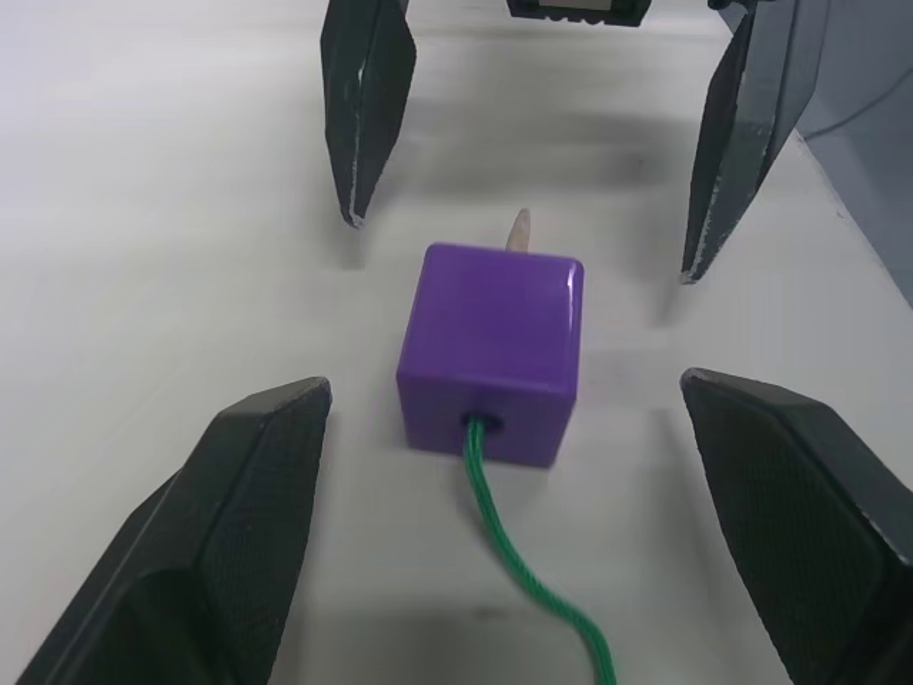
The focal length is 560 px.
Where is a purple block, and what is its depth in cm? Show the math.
Pixel: (492, 334)
Endpoints: (406, 340), (578, 366)
Apparent size = √((578 − 406)² + (366 − 340)²) = 174 px
Physical size ≈ 2.8 cm
Depth = focal length × physical size ÷ apparent size = 560 × 2.8 ÷ 174 = 9.0 cm
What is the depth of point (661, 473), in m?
0.10
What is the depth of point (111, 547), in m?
0.06
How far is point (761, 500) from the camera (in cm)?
7.4
